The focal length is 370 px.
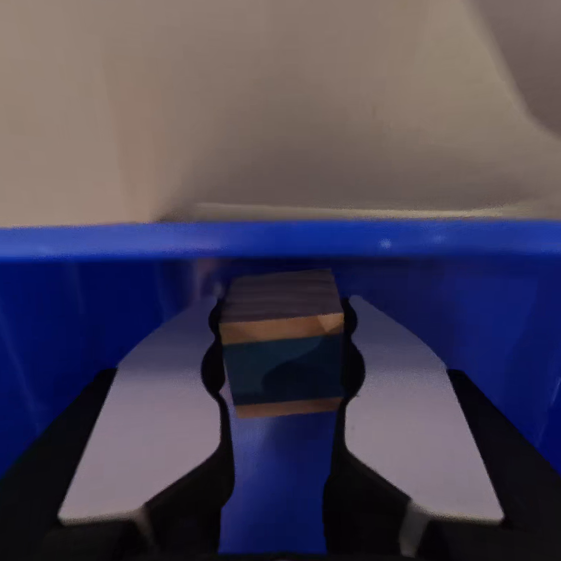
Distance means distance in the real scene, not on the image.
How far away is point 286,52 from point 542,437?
204mm

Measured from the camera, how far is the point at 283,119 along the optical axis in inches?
5.76

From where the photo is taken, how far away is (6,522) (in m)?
0.06

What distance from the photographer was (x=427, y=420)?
0.07 meters

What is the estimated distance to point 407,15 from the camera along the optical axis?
5.37 inches

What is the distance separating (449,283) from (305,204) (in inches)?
2.72

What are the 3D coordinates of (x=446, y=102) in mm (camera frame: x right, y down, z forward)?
(60, -62, 142)

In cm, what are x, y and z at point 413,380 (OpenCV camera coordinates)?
(3.2, 2.5, 8.5)

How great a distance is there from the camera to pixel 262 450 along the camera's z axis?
18.5 centimetres

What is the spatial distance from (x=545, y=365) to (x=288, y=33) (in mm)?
173

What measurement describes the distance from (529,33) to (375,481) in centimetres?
15.4

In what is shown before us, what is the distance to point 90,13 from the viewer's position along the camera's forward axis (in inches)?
5.55

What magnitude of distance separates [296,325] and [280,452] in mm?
106

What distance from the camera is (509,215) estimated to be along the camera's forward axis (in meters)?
0.15

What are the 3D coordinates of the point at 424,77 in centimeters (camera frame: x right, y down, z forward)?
(5.1, -6.9, 14.1)

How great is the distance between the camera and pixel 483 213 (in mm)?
151

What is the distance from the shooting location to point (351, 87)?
5.62 inches
